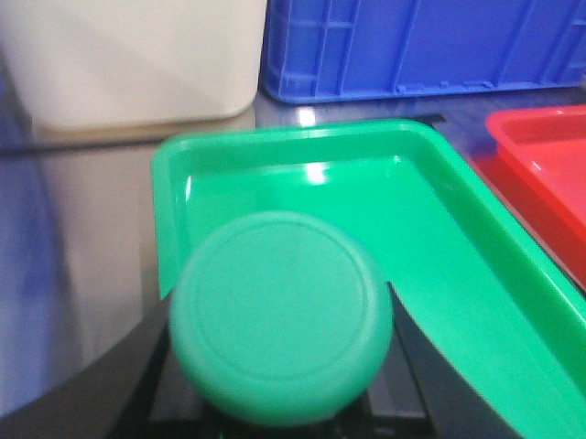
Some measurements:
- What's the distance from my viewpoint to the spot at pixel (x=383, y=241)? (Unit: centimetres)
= 35.6
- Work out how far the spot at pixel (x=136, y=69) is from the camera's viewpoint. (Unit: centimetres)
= 39.8
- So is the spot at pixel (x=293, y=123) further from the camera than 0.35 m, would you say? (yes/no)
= Yes.
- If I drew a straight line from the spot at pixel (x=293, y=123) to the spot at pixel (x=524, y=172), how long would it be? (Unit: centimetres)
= 22.2
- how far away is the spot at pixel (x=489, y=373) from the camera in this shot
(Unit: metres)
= 0.280
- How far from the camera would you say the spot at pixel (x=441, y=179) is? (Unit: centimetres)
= 39.9
